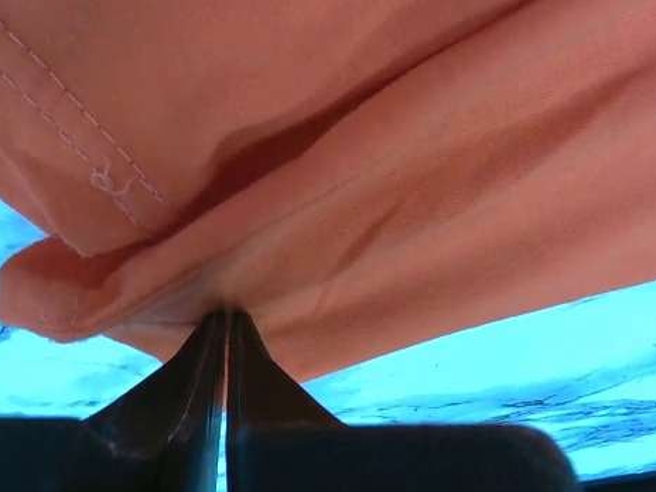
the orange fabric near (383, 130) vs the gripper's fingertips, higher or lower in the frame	Higher.
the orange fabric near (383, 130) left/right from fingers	3 centimetres right.
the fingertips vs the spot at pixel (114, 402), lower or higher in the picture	Higher.
